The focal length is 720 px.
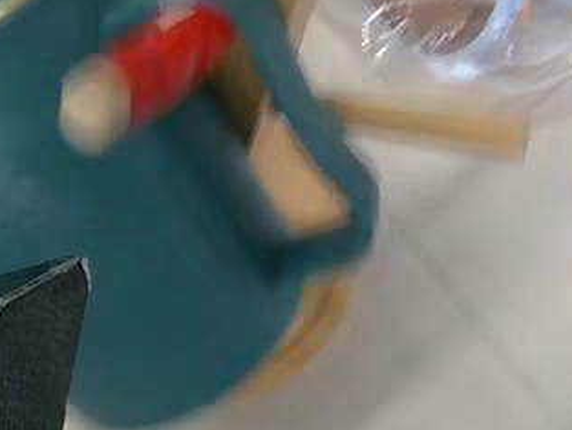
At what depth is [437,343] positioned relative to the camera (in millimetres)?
301

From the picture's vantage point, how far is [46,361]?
8.5 centimetres

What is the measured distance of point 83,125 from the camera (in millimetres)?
115

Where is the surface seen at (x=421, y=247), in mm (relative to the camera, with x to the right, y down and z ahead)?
(59, 14, 318)

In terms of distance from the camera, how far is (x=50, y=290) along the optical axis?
87 mm

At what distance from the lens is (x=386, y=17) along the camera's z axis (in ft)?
1.08

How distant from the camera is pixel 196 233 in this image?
0.510 feet

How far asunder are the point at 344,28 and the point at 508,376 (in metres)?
0.18

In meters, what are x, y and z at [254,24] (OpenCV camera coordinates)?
(-0.006, -0.037, 0.139)

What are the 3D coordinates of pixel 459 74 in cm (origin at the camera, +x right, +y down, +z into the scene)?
(8.1, -6.6, 33.8)

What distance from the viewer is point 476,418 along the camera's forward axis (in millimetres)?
290

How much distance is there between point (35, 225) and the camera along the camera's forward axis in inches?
5.57

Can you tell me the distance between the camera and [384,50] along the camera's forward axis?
13.23 inches
